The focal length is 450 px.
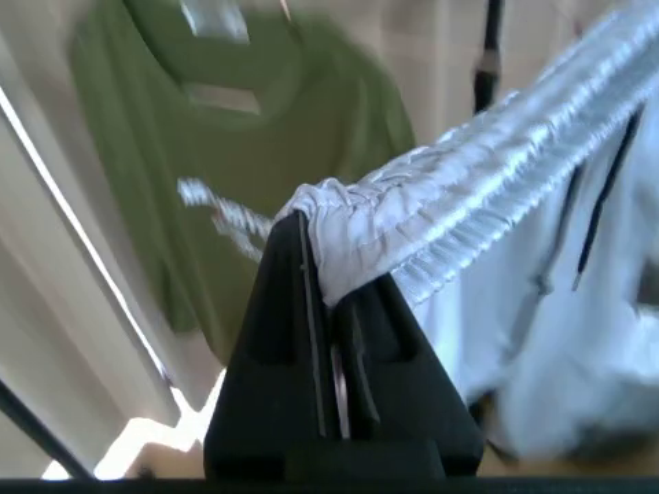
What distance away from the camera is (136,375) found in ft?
2.751

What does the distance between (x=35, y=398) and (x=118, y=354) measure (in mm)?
167

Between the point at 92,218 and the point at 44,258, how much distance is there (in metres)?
0.101

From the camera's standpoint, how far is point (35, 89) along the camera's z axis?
0.517 metres

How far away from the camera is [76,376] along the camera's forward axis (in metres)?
0.792

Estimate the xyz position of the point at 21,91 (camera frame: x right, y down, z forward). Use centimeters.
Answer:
(-38.2, -19.4, 51.0)

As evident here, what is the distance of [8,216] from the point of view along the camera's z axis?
0.579m

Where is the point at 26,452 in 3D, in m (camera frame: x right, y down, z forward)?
(-0.592, 0.403, 0.805)

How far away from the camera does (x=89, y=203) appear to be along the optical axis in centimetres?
61.8

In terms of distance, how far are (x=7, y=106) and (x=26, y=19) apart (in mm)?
106

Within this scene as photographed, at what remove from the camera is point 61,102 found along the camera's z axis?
1.769 feet

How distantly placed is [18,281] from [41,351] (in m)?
0.156

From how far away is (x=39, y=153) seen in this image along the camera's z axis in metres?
0.552

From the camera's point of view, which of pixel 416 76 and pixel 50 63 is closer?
pixel 50 63

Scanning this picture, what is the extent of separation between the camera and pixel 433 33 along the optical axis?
79.3 centimetres

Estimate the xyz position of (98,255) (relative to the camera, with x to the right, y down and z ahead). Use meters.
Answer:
(-0.363, 0.014, 0.662)

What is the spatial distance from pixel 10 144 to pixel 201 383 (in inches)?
23.94

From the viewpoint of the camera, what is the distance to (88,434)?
0.871m

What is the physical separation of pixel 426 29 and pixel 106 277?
683 mm
